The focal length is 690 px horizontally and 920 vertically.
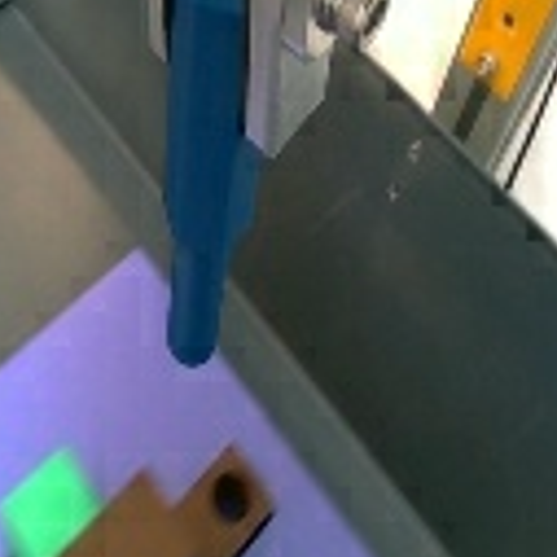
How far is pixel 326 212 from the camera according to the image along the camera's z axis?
0.394 meters

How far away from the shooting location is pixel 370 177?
1.219 feet

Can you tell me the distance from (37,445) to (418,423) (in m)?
0.205

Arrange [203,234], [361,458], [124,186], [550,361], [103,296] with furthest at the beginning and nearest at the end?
[124,186], [361,458], [103,296], [550,361], [203,234]

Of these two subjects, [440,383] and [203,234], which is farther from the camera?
[440,383]

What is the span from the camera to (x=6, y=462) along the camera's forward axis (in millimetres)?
318

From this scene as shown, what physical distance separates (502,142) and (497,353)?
90 millimetres

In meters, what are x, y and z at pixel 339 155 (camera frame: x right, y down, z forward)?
(0.033, -0.051, 0.379)

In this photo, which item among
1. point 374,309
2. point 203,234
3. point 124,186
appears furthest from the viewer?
point 124,186

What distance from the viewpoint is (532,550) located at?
1.227 ft

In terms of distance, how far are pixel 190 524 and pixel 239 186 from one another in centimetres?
18.5

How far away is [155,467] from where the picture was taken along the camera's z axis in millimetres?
334

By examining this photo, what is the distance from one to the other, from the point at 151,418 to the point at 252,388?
0.303 feet

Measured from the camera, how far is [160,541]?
0.241m

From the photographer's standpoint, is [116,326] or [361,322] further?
[361,322]

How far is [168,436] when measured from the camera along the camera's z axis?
0.342m

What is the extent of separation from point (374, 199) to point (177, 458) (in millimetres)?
145

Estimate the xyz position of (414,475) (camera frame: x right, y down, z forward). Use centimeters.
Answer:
(7.6, 8.3, 40.6)

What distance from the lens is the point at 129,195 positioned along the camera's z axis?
46.4cm

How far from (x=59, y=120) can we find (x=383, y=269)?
24.9cm

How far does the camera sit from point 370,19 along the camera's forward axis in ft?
0.383

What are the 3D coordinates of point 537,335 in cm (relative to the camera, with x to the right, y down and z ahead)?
(12.1, 1.9, 34.1)

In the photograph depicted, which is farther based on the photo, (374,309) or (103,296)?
(374,309)
